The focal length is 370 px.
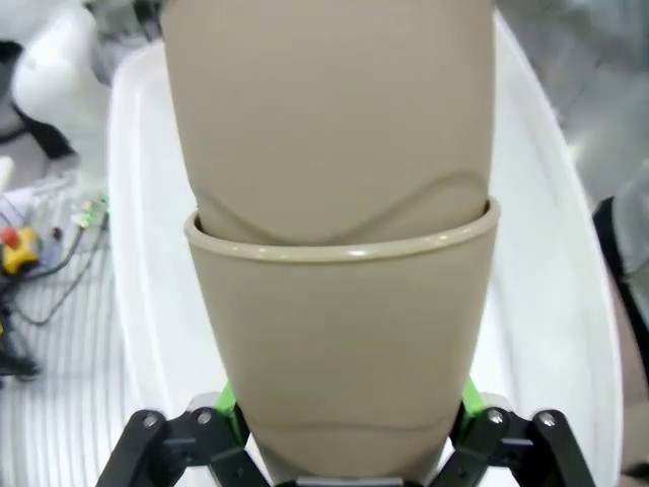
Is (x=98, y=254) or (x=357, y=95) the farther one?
(x=98, y=254)

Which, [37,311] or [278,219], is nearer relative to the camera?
[278,219]

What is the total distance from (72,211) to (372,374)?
823 mm

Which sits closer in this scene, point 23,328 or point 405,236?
point 405,236

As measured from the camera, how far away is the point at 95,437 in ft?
1.521

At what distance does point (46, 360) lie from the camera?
520 millimetres

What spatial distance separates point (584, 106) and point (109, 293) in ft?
8.641

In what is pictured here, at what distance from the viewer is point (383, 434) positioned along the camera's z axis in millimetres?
84

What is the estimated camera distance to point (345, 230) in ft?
0.202

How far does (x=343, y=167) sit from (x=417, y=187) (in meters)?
0.013

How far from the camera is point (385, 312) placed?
66 mm

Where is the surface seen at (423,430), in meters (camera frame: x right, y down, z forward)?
(0.026, 0.046, 0.087)

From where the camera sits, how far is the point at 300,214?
0.202 ft

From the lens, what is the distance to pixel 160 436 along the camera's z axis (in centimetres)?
8.4

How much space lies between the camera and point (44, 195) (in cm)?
70.0

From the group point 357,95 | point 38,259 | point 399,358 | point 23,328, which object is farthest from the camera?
point 38,259

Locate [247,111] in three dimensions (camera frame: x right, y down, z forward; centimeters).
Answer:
(-1.2, -2.3, 5.5)

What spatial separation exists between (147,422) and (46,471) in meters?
0.644

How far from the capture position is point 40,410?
475 millimetres

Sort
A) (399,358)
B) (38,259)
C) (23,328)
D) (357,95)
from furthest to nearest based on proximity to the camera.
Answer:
(38,259)
(23,328)
(399,358)
(357,95)

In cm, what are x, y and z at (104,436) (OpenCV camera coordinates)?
(-35.5, 29.0, 46.6)

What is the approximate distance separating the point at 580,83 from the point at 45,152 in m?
3.370

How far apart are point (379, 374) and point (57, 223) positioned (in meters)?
0.836
